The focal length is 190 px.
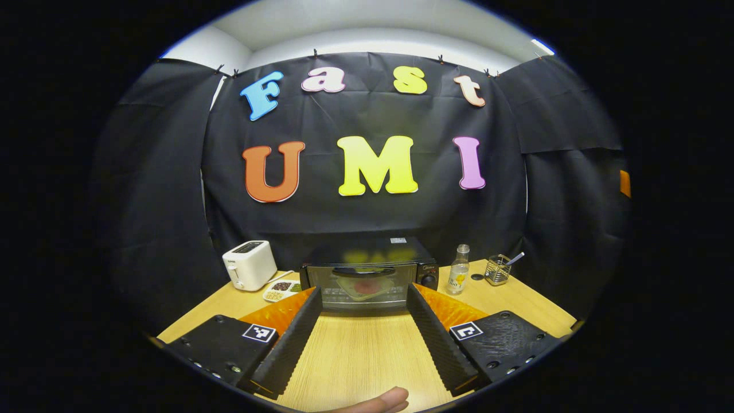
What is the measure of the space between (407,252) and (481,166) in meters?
0.63

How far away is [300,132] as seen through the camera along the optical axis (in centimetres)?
70.9

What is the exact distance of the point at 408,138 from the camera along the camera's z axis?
72.6 cm

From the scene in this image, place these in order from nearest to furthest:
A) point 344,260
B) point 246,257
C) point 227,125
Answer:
point 344,260 → point 246,257 → point 227,125

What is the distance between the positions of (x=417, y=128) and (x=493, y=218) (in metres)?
0.62

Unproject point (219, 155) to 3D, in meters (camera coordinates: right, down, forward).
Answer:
(-0.695, -0.300, 0.630)

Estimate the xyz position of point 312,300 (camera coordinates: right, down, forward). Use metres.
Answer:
(-0.040, 0.077, 0.119)

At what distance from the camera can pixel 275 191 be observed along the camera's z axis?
0.71 m

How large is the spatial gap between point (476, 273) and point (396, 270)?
0.41 metres

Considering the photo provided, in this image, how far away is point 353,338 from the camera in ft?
1.07

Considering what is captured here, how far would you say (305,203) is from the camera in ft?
2.37

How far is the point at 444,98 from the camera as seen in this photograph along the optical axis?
0.69 meters

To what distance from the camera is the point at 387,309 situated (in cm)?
40.5

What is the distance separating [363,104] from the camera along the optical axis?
2.329 ft

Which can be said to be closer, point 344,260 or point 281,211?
point 344,260

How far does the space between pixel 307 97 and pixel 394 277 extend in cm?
89.6

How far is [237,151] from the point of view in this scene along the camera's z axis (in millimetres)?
667

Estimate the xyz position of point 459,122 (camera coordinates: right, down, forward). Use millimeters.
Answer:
(456, -484, 705)

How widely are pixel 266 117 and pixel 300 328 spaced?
93.3cm

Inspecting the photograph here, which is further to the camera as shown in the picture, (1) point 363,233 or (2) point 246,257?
(1) point 363,233

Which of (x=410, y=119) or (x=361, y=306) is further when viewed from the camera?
(x=410, y=119)

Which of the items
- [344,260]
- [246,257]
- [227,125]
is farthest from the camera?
[227,125]

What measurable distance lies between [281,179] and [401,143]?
1.776ft
